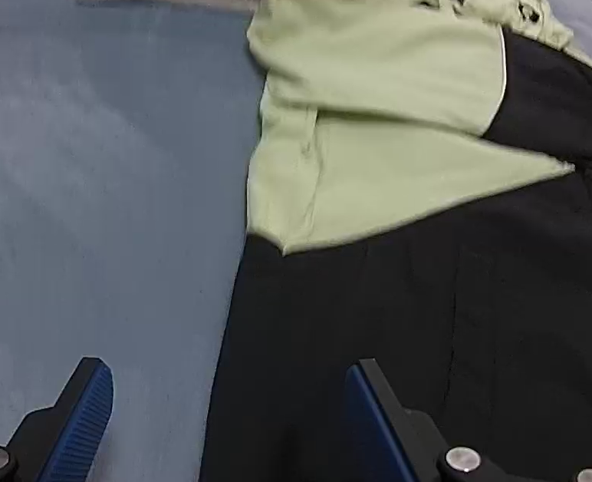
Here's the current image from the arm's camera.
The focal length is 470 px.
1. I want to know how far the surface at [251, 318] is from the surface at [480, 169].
roughly 8.3 inches
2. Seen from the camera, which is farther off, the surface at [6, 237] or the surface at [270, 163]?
The surface at [270, 163].
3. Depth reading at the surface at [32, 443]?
I'd estimate 2.9 inches.
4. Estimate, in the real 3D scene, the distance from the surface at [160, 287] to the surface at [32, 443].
Roughly 6.4 inches in a straight line.
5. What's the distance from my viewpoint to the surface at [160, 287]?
It's roughly 9.3 inches from the lens.
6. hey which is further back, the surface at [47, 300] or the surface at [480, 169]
That's the surface at [480, 169].
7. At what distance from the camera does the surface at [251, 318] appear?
Maybe 9.0 inches.
